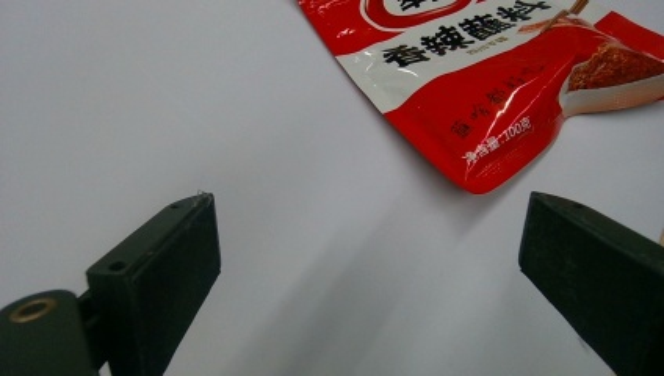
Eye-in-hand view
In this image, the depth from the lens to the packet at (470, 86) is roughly 6.7 inches.
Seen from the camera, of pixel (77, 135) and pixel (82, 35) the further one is pixel (82, 35).
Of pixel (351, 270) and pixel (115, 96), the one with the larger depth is pixel (115, 96).
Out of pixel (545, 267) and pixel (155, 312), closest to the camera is pixel (155, 312).
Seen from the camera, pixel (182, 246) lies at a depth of 2.9 inches.
